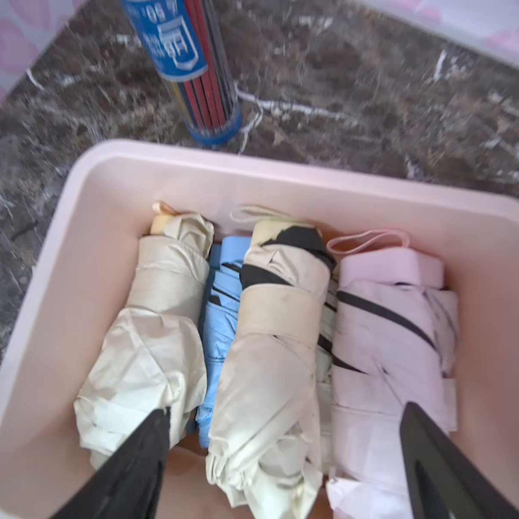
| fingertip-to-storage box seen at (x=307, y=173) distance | 5.2 in |
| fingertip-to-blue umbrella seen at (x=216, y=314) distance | 5.2 in |
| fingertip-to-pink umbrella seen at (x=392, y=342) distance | 4.0 in |
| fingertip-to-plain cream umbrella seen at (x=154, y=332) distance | 5.2 in |
